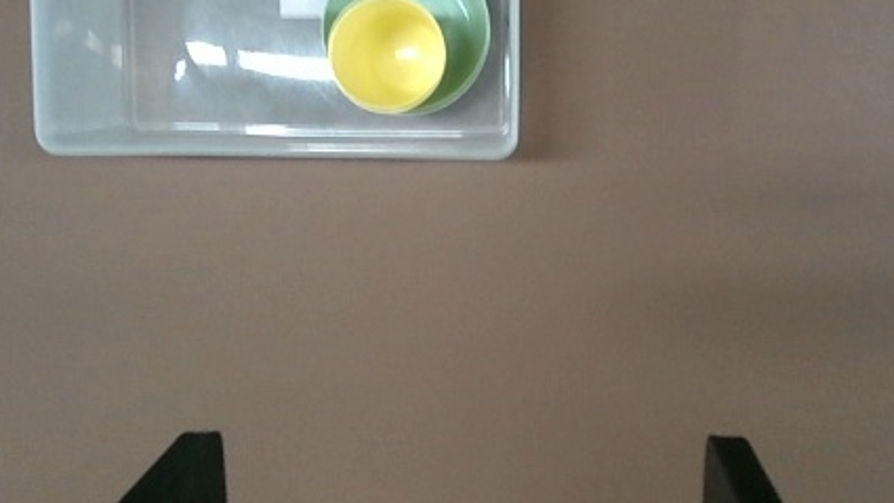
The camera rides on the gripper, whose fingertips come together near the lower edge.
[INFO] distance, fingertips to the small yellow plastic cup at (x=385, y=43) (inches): 16
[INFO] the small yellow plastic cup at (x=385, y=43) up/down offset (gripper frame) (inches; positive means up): 5
